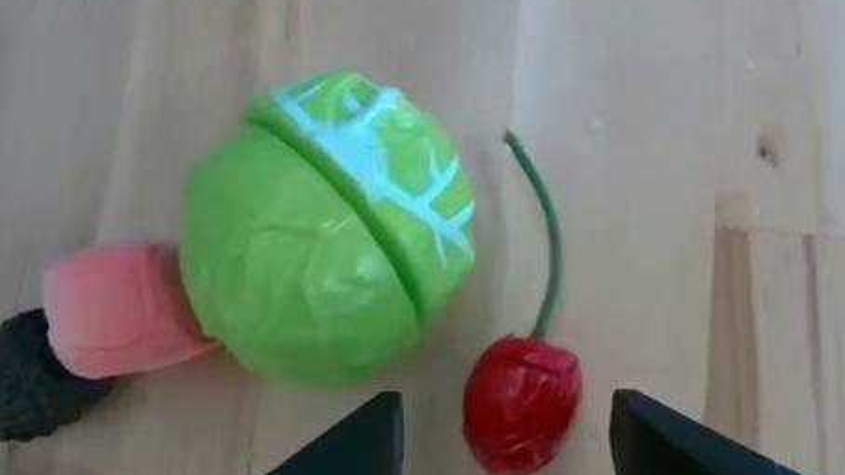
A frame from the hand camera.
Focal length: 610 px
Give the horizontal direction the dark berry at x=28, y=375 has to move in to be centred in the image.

right

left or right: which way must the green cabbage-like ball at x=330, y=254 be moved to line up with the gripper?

right

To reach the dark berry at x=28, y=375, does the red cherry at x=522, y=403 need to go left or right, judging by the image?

left

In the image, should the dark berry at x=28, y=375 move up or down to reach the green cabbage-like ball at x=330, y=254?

up

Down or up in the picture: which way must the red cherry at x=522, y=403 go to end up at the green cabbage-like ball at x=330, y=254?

up

